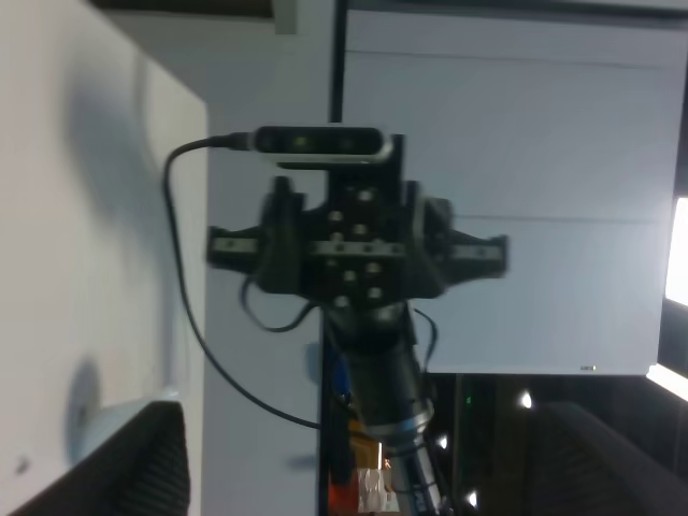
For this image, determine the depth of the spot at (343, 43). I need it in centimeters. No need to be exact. That's 121 cm.
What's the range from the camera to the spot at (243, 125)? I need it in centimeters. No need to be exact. Roughly 116 cm.
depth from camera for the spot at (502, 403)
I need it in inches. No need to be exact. Approximately 161 in.
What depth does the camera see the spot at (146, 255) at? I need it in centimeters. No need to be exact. 57 cm or so.
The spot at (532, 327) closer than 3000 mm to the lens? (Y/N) Y
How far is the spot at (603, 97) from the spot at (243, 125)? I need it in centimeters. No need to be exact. About 71 cm.
